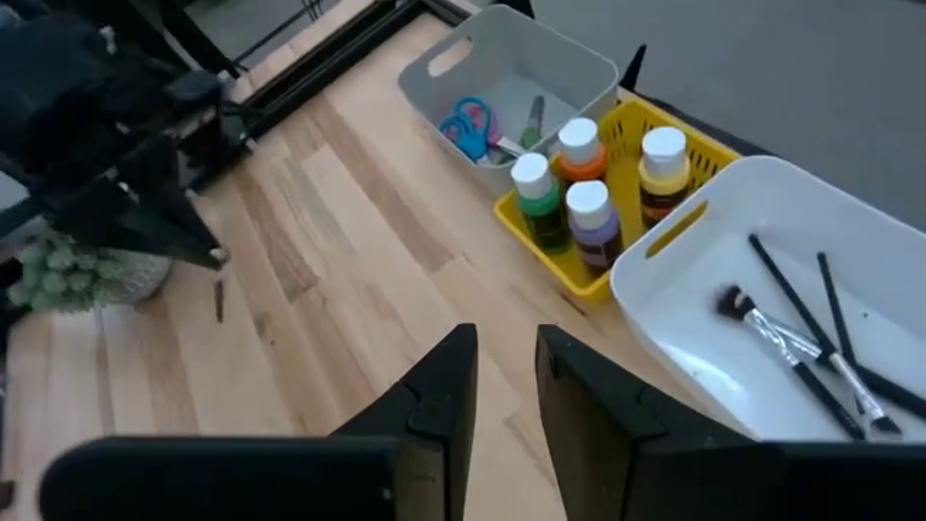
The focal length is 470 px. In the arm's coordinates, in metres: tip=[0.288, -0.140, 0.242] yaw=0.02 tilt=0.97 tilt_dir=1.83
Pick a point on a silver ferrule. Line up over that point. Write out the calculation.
Silver ferrule: pixel (757, 320)
Spot straight below the gripper: (603, 485)
Offset right in the image ≈ 0.117 m
Offset up in the image ≈ 0.095 m
Image right, in the arm's axes = (cos(yaw), sin(yaw)) = (cos(0.02), sin(0.02)) = (1.000, 0.020)
Image up, in the arm's axes = (-sin(yaw), cos(yaw)) = (-0.020, 1.000)
Move = offset right * image right + offset up * image up = 0.117 * (1.000, 0.020) + 0.095 * (-0.020, 1.000) = (0.115, 0.097) m
Target = tip + move = (0.288, -0.140) + (0.115, 0.097) = (0.403, -0.043) m
Distance to move = sqrt(0.115^2 + 0.097^2) = 0.150 m
Lined up already (within 0.02 m)? 0.150 >= 0.02, so no
